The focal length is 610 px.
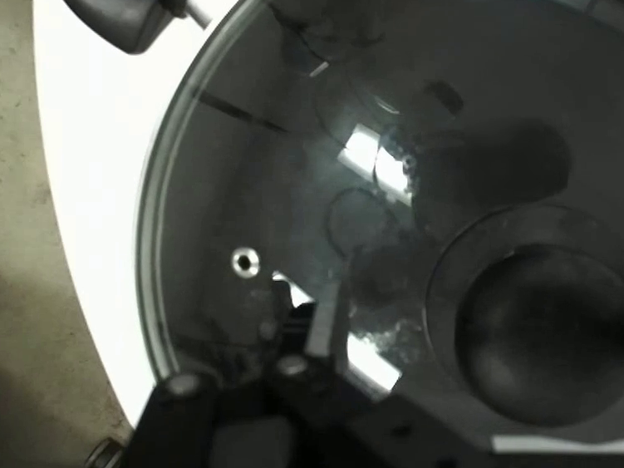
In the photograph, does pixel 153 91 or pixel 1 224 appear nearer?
pixel 153 91

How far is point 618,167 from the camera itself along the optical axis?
0.27 metres

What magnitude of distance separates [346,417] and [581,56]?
9.02 inches

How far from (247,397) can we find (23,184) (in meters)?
1.20

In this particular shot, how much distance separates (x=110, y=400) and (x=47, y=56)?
1.02 metres

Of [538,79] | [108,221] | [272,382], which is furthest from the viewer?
[108,221]

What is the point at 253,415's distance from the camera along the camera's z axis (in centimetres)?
11.3

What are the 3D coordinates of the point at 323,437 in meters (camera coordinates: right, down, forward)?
(0.002, 0.033, 0.098)

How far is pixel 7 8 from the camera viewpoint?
116.0 centimetres

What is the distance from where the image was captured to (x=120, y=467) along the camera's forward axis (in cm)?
9.4

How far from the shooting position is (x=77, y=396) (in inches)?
48.55

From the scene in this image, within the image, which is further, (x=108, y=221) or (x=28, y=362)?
(x=28, y=362)

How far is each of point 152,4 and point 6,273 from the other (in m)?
1.17

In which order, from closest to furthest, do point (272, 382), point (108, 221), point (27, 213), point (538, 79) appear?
point (272, 382), point (538, 79), point (108, 221), point (27, 213)

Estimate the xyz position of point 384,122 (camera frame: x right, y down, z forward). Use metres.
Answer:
(0.034, -0.052, 0.282)

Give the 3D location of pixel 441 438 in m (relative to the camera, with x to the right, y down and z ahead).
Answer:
(0.019, 0.030, 0.088)

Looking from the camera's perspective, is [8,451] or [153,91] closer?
[153,91]

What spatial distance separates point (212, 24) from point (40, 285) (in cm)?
113.6

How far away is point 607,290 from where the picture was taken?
0.460 ft

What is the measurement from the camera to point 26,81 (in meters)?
1.17

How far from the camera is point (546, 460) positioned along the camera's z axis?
0.09 m

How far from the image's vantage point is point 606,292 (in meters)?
0.14
